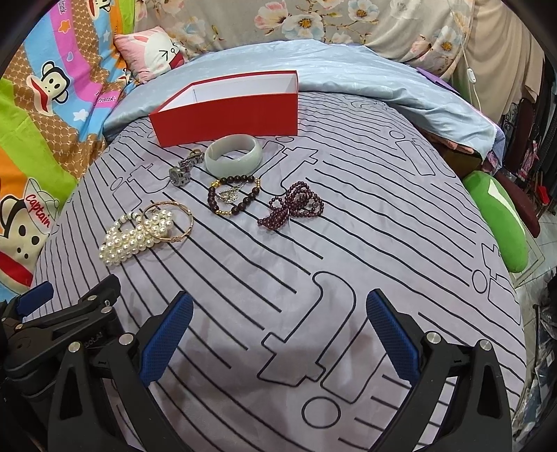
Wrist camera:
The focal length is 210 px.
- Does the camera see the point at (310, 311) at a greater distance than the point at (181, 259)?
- No.
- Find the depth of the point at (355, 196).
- I'd say 0.211 meters.
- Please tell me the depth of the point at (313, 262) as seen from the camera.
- Around 0.172 meters.
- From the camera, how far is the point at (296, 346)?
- Maybe 0.133 meters.
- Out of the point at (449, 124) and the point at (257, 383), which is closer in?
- The point at (257, 383) is nearer.
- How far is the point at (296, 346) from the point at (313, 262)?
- They're about 0.068 meters apart.
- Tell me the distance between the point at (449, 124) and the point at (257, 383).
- Roughly 0.648 meters.
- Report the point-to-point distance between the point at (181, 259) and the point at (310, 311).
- About 0.121 meters apart.
